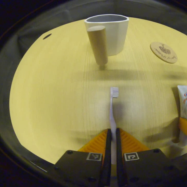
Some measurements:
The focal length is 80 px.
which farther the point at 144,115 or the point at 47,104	point at 47,104
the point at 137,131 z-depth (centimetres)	13.0
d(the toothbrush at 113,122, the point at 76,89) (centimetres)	10.8
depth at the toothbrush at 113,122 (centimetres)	14.2
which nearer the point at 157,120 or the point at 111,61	point at 157,120
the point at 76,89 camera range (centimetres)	17.8
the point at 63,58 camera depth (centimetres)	21.4
